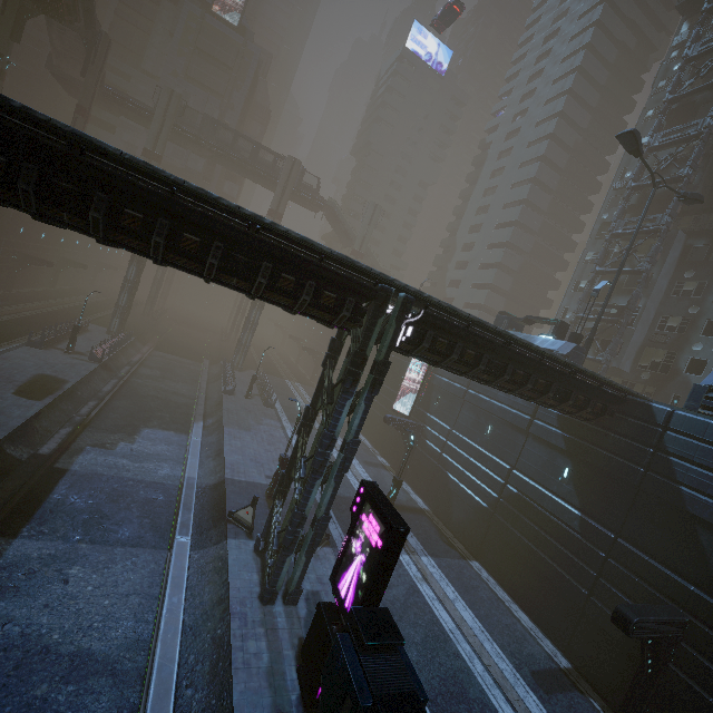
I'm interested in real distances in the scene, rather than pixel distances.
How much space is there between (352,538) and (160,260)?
31.7ft

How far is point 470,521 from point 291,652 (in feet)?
48.0

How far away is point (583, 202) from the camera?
51.2 m

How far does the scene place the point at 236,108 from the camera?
2366 inches

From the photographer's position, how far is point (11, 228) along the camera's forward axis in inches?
1539

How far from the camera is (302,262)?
10.1 metres

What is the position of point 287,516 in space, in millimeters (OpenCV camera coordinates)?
(-2926, 6828, 15227)

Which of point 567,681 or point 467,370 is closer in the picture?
point 467,370

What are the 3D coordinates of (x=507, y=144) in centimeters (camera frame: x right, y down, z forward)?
(2321, -3263, 5481)

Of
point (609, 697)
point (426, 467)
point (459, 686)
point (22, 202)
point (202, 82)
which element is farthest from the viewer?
point (202, 82)

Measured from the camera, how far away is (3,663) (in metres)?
9.35

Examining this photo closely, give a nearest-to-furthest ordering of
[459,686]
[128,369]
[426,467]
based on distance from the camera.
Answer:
1. [459,686]
2. [426,467]
3. [128,369]

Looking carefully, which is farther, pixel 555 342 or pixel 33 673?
pixel 555 342

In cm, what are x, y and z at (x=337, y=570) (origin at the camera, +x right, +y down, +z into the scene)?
(-59, 651, 1083)

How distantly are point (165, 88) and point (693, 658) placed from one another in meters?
65.2

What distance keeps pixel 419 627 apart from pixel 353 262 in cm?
1455

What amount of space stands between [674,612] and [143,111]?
65459 millimetres

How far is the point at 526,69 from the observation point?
5638 centimetres

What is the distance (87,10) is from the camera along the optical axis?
35.8m

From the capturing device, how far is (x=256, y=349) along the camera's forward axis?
6756 cm

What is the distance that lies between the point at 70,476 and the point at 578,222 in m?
62.8

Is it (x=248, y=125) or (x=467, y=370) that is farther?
(x=248, y=125)

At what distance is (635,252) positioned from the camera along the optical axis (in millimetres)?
30422
